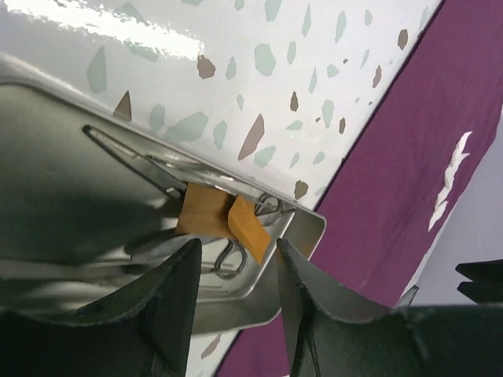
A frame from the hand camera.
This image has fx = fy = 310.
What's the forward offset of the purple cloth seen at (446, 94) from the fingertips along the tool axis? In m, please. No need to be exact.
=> 0.25 meters
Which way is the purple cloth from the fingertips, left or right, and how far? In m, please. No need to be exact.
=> right 0.24 meters
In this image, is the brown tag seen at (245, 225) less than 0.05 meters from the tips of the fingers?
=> yes
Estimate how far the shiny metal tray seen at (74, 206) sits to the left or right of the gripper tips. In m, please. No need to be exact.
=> left 0.06 meters
